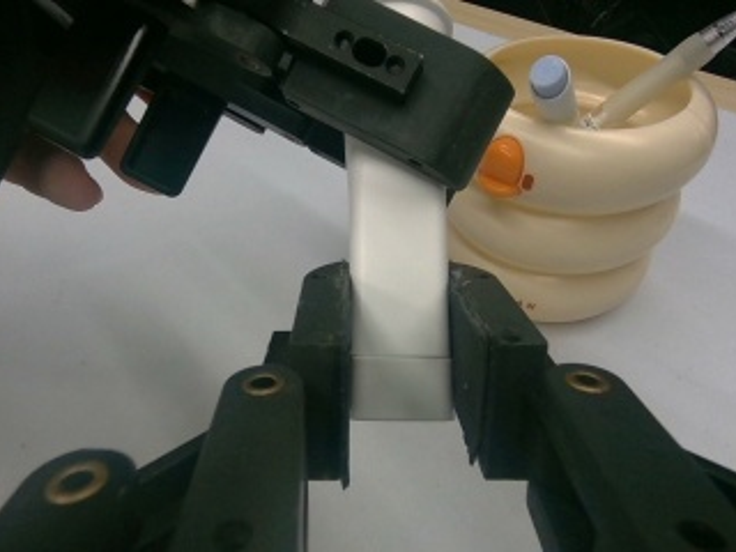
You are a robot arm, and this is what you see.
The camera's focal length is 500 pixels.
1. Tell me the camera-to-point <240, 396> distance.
Maybe 6.6 cm.
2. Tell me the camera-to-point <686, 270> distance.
Maybe 25.6 cm.
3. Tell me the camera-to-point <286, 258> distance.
Maybe 27.2 cm.
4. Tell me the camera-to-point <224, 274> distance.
Maybe 26.4 cm.
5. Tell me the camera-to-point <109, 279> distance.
Maybe 26.4 cm.
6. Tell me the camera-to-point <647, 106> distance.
Maybe 21.5 cm.
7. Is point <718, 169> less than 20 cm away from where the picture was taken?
No
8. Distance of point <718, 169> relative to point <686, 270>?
Somewhere around 10.1 cm.
